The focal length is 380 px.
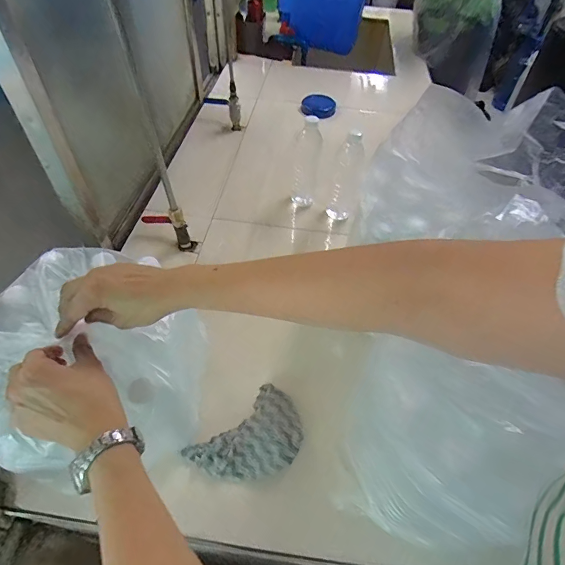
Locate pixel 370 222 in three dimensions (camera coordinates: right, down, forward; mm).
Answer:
(136, -93, 584)

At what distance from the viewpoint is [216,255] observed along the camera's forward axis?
3.083 feet

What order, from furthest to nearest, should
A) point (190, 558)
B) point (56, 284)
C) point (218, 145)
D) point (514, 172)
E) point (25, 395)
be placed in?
point (218, 145), point (514, 172), point (56, 284), point (25, 395), point (190, 558)

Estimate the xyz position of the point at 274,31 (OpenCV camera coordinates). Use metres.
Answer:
(-0.034, -1.130, 1.696)

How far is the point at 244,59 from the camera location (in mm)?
1611

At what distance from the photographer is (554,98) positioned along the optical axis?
20.34 inches

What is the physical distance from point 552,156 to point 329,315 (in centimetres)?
45.1

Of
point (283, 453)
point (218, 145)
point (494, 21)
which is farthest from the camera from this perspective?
point (494, 21)

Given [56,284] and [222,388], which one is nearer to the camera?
[56,284]

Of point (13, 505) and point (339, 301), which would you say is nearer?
point (339, 301)

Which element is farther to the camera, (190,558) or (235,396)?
(235,396)

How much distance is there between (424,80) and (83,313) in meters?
1.84

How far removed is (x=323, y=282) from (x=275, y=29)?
1.81m

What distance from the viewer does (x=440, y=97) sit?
482mm

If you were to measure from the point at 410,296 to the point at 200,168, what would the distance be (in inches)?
45.78

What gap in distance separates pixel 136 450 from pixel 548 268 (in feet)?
1.09

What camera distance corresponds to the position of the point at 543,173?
53.7 centimetres

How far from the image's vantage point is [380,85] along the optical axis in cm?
161.3

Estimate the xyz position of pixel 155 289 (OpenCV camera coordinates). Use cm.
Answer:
(-11.8, 0.7, 34.9)

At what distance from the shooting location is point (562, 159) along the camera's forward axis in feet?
1.70

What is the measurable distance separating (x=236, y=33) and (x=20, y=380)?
65.75 inches

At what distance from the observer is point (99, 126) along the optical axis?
78.3 centimetres

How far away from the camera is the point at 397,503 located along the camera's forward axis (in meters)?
0.46
